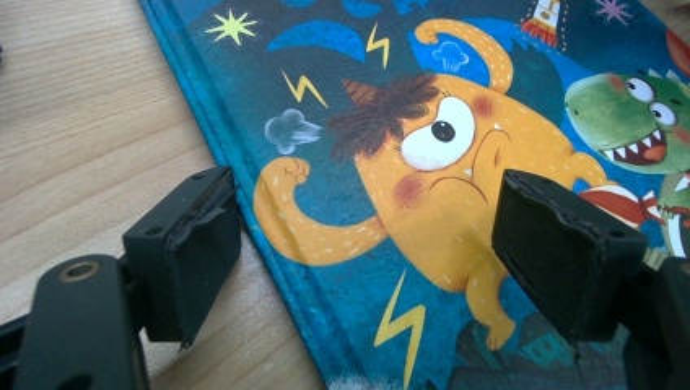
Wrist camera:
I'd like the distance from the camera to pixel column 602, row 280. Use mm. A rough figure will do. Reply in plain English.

The distance from the camera to pixel column 602, row 280 is 64 mm.

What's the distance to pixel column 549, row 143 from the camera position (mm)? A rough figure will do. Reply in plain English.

Measured from the camera, pixel column 549, row 143 is 122 mm away.

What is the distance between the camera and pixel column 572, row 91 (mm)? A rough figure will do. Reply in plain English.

Pixel column 572, row 91 has a depth from the camera of 138 mm.

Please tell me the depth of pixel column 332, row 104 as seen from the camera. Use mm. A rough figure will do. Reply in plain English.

Pixel column 332, row 104 lies at roughly 110 mm from the camera.

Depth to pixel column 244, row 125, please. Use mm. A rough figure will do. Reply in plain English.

Looking through the camera, pixel column 244, row 125 is about 103 mm away.

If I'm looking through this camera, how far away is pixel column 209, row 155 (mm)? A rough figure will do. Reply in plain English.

From the lens, pixel column 209, row 155 is about 112 mm away.

